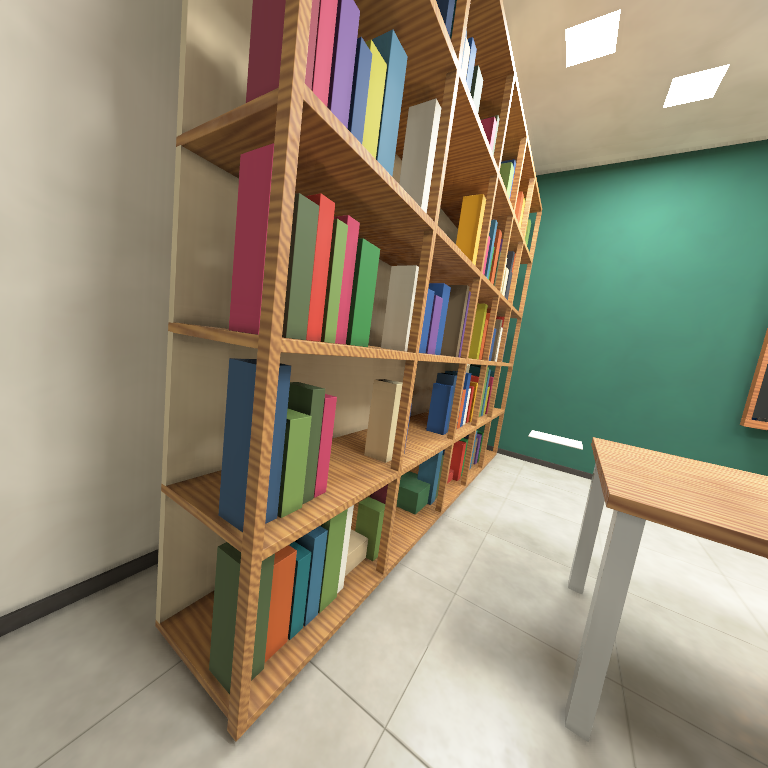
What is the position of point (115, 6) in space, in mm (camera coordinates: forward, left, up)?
(926, 813, 1144)

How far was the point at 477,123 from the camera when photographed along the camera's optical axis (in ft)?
4.378

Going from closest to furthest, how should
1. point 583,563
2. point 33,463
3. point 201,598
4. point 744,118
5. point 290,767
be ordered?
point 290,767, point 33,463, point 201,598, point 583,563, point 744,118

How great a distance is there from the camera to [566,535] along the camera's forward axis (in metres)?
1.958

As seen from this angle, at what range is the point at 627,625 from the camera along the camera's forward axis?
4.304 feet

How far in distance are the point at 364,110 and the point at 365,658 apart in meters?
1.693

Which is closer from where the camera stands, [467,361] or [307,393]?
[307,393]

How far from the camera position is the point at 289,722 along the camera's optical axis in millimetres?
833

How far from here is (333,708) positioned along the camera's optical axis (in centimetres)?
87.8

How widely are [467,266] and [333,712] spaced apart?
1.788m

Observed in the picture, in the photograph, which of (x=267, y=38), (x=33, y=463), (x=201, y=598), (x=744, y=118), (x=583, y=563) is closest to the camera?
(x=267, y=38)

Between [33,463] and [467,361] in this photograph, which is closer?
[33,463]

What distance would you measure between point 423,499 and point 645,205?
10.656 feet

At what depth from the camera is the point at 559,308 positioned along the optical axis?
10.273 ft

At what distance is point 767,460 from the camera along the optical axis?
242.4cm

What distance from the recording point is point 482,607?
1.304 meters

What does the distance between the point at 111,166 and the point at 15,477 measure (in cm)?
101.2

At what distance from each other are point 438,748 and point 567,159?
405.5cm

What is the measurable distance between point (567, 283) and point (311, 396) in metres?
3.191

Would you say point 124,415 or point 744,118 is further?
point 744,118

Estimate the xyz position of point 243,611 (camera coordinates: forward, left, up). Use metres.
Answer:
(0.725, 0.333, -0.540)

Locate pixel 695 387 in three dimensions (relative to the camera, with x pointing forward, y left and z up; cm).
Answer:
(262.5, -267.5, -3.0)

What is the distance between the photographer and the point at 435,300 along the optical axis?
1.481 m
